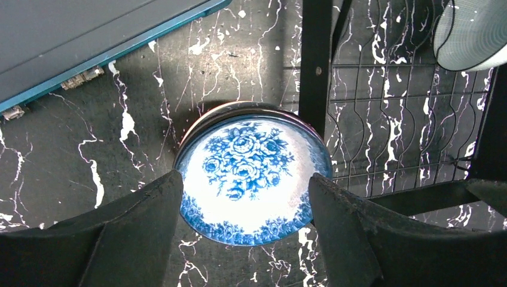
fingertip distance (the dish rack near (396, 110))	27.3 cm
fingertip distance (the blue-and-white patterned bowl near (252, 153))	8.4 cm
